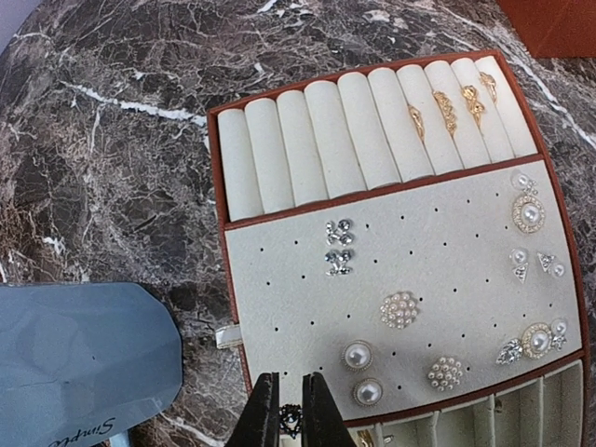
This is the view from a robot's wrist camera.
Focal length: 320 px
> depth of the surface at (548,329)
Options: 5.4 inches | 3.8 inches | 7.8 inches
3.8 inches
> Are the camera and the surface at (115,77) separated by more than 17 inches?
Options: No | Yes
No
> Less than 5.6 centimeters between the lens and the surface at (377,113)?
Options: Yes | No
No
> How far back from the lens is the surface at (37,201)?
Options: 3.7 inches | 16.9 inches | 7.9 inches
7.9 inches
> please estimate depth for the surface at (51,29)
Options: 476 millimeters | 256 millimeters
256 millimeters
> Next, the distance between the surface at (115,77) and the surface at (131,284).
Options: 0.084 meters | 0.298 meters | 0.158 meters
0.158 meters
